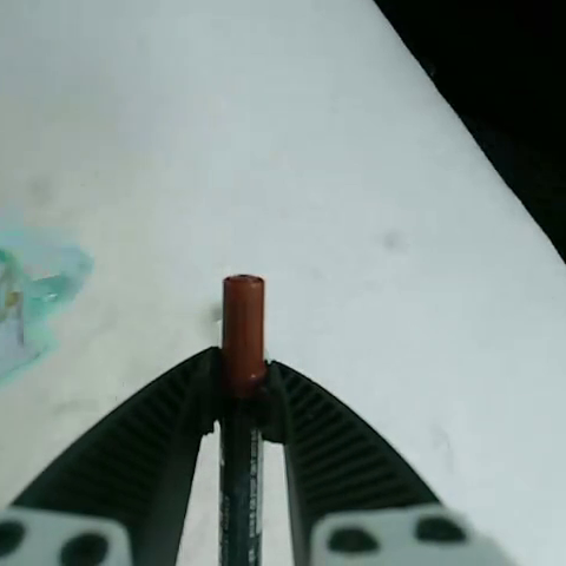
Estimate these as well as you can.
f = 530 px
The distance between the camera and the brown cap at pixel x=243, y=342 comes out to one hundred twenty-five millimetres.
At its longest, the brown cap at pixel x=243, y=342 measures roughly twenty-nine millimetres.
The true width of the brown cap at pixel x=243, y=342 is ten millimetres.
